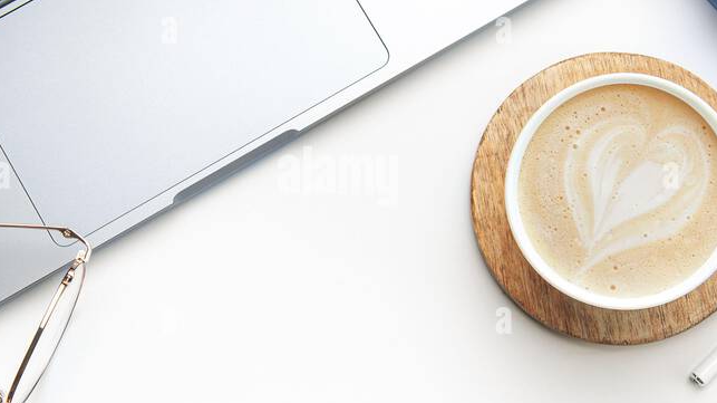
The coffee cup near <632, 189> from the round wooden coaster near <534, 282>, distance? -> approx. 4.9 cm
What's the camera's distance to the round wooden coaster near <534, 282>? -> approx. 48.5 cm
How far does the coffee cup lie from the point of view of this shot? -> approx. 46.3 cm
